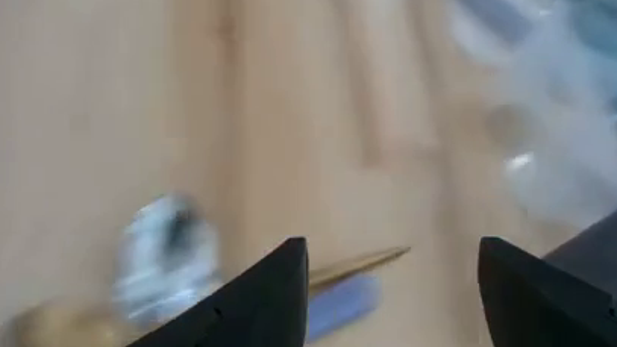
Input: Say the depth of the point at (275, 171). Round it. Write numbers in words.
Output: Twenty-five centimetres
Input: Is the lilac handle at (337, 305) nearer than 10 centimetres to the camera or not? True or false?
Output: False
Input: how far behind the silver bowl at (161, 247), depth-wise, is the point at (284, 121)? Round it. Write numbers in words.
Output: Seven centimetres
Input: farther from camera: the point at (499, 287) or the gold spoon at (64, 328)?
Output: The gold spoon at (64, 328)
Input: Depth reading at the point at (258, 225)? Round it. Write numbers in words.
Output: Twenty-three centimetres
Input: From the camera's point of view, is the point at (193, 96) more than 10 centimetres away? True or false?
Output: True
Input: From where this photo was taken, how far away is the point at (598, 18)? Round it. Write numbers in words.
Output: Thirty-four centimetres
